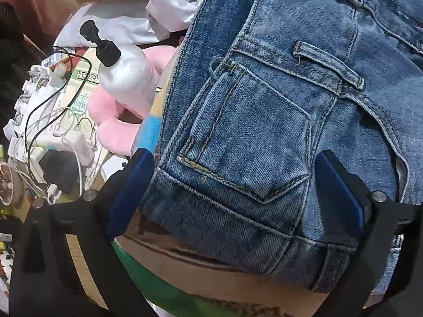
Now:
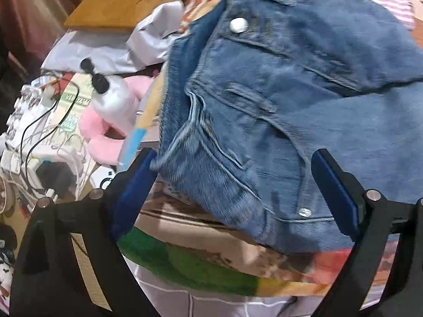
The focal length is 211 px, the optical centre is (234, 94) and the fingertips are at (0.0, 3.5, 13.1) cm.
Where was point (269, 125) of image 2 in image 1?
[355, 109]
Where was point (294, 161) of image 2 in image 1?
[387, 161]
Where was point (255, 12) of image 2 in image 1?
out of view
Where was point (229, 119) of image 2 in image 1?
[295, 100]
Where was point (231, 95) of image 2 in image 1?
[301, 62]
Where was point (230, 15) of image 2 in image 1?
out of view
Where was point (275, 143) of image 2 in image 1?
[360, 135]
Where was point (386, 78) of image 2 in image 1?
out of view
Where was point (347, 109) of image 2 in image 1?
out of view
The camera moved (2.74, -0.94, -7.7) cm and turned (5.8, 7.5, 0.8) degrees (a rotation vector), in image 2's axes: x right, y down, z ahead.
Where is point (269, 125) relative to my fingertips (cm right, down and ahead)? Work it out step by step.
In image 1: (355, 109)
Lens distortion: too large to triangulate
Depth ≈ 19.8 cm
Right of the camera = (x - centre x) * depth / focal length = (269 - 234) * 19.8 / 211 = 3.3 cm
Down from the camera = (y - centre y) * depth / focal length = (125 - 94) * 19.8 / 211 = 2.9 cm
From the fingertips = (right, down, depth) - fingertips = (3.3, 2.9, 19.8) - (0.0, 3.5, 13.1) = (3.3, -0.6, 6.7) cm
Between the fingers? no
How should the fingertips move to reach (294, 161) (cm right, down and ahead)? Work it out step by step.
In image 1: (387, 161)
Lens distortion: too large to triangulate
Depth ≈ 18.5 cm
Right of the camera ≈ 5.7 cm
Down from the camera ≈ 6.3 cm
From the fingertips = (right, down, depth) - fingertips = (5.7, 6.3, 18.5) - (0.0, 3.5, 13.1) = (5.7, 2.8, 5.4) cm
Between the fingers? no
